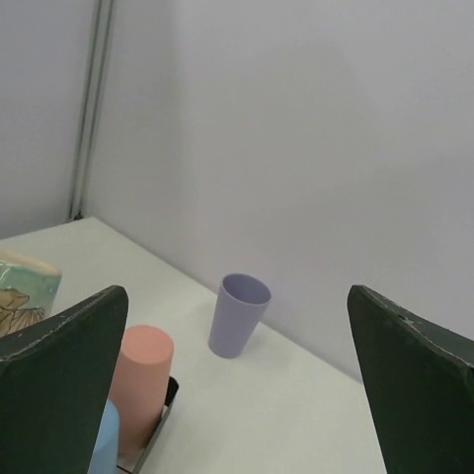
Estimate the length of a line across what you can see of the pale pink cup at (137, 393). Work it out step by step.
Physical size ≈ 15.0 cm
Endpoints: (124, 455), (152, 327)
Size in pixels = √((152 - 124)² + (455 - 327)²) = 131 px
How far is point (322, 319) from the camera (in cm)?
73.6
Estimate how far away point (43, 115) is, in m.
0.766
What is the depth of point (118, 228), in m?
0.923
